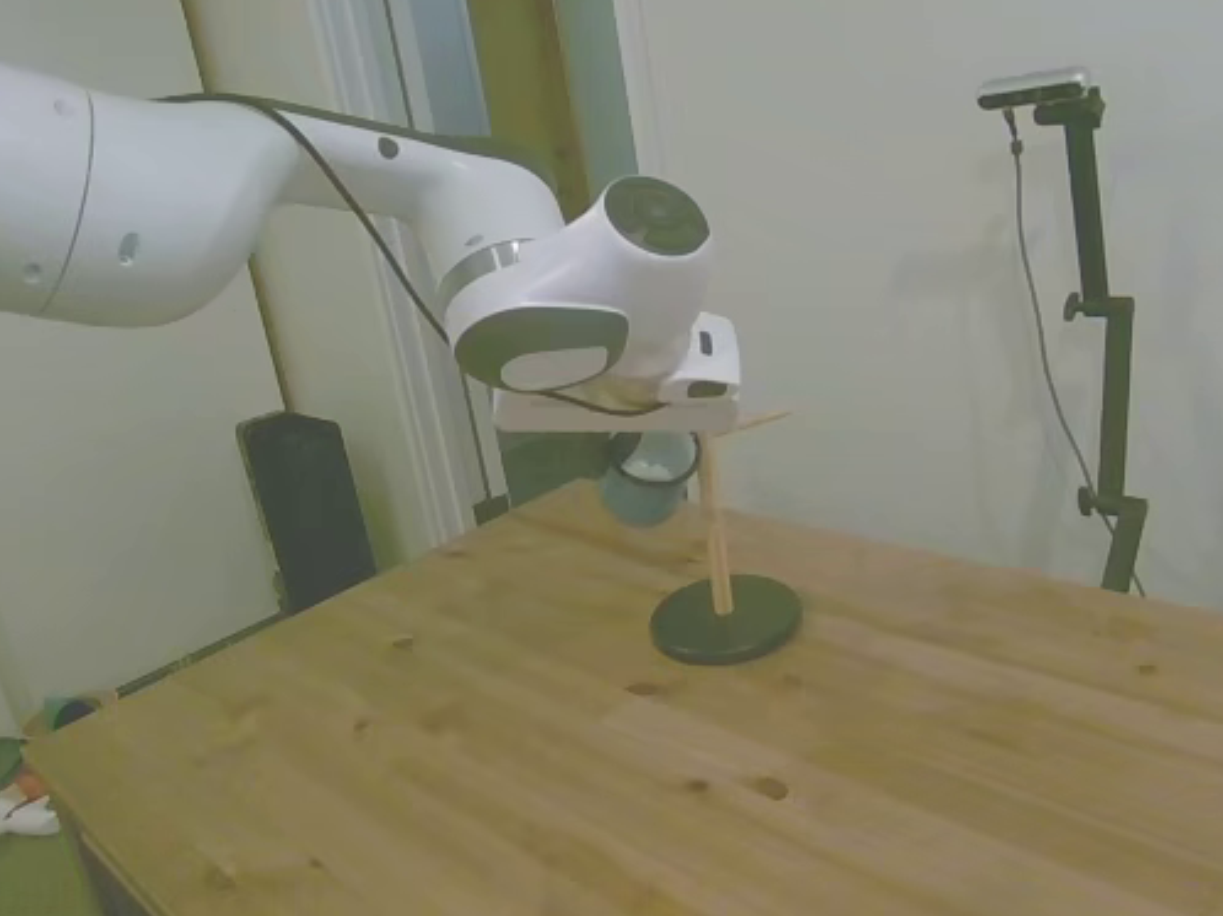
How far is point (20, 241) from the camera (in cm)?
40.4
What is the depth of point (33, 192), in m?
0.401
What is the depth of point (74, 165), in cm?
41.2
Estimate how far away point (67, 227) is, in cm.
41.2
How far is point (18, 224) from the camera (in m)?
0.401
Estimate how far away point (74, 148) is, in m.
0.413
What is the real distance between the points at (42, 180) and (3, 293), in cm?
5.5
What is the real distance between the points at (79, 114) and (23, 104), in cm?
2.1
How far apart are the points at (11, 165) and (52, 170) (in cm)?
1.4
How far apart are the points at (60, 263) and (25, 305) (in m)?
0.031
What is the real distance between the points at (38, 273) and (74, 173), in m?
0.046
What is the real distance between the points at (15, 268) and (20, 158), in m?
0.047
